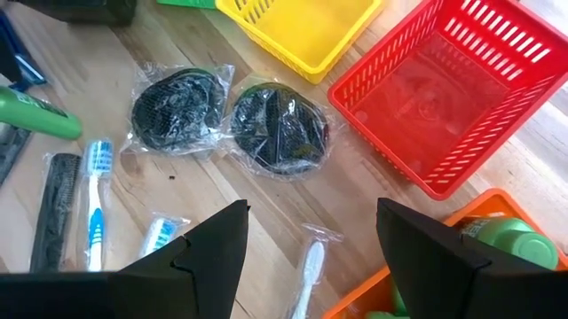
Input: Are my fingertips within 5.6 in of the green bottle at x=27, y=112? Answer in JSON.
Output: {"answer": false}
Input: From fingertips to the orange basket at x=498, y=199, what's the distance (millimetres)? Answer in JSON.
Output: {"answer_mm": 156}
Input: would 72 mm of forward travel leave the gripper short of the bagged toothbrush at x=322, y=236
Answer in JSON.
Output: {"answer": true}
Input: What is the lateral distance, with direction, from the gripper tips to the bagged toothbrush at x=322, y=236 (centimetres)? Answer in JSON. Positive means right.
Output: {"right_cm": 1.8}
